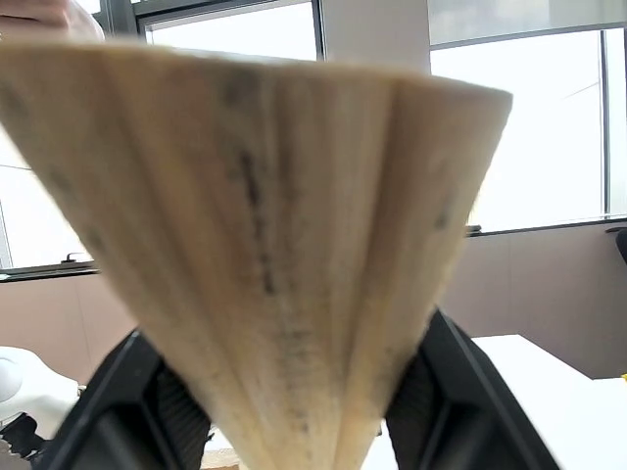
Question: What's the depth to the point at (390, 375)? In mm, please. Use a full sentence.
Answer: Relative to the camera, the point at (390, 375) sits at a depth of 63 mm.

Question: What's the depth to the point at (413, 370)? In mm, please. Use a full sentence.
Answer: Relative to the camera, the point at (413, 370) sits at a depth of 63 mm.

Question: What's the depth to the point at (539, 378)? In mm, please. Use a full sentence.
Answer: Relative to the camera, the point at (539, 378) sits at a depth of 630 mm.

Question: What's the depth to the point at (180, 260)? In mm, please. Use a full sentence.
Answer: Relative to the camera, the point at (180, 260) sits at a depth of 49 mm.

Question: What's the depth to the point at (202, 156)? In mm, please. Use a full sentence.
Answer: Relative to the camera, the point at (202, 156) sits at a depth of 40 mm.

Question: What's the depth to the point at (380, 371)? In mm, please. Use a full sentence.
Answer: Relative to the camera, the point at (380, 371) sits at a depth of 61 mm.

